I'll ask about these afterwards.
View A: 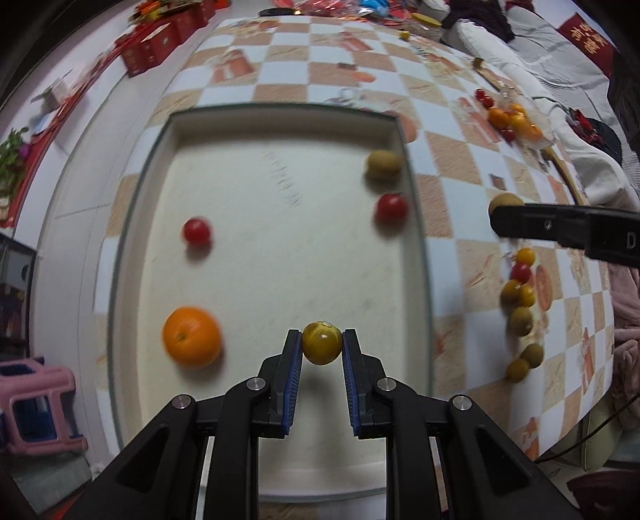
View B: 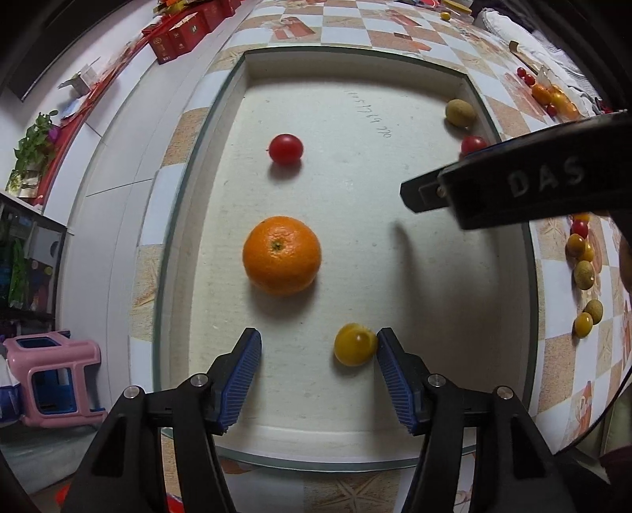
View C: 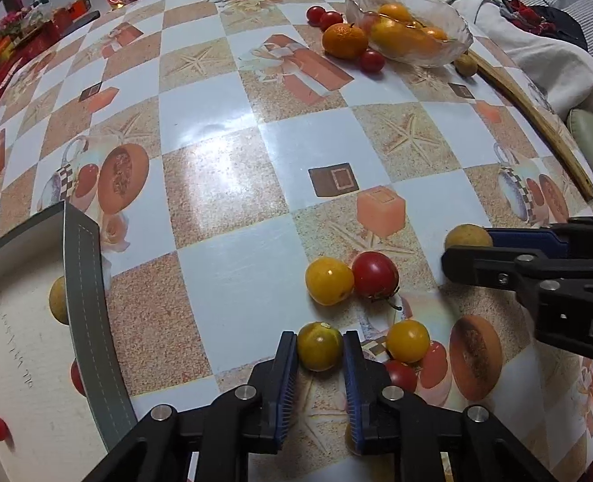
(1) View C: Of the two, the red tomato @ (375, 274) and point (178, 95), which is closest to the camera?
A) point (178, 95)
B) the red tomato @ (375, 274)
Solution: B
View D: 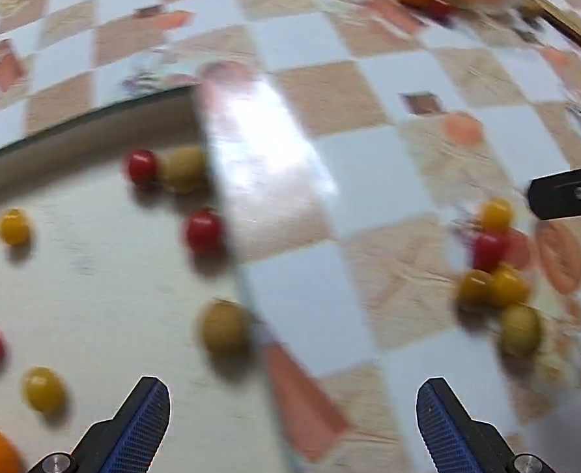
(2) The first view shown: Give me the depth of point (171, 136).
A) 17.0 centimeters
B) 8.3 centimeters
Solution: A
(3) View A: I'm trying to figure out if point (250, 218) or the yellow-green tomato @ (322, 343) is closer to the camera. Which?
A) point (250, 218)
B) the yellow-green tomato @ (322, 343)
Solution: B
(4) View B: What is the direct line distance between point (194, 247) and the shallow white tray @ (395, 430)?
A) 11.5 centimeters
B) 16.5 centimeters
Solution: B
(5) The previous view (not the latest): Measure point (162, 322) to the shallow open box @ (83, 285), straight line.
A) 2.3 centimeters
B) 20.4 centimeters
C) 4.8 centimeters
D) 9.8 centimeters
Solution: C
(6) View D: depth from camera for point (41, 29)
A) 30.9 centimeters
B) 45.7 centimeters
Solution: A
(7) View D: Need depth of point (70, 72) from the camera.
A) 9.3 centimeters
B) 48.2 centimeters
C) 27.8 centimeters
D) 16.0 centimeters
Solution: C
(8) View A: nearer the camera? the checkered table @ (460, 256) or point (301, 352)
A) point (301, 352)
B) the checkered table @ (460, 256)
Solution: A
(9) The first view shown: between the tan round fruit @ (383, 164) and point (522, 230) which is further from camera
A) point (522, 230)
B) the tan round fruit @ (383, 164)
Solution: B
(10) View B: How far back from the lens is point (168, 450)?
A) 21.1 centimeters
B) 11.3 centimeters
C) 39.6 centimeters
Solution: B
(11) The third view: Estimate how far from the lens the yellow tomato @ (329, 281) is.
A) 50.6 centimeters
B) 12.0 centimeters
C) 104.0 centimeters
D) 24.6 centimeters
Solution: B
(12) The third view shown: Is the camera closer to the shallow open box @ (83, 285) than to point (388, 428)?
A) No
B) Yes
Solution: A
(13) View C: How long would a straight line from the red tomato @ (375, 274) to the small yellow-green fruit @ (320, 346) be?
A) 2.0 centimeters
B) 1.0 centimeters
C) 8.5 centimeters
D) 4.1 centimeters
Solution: D
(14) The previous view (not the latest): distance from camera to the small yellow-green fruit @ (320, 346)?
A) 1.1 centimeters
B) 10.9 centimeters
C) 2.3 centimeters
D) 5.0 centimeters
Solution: B
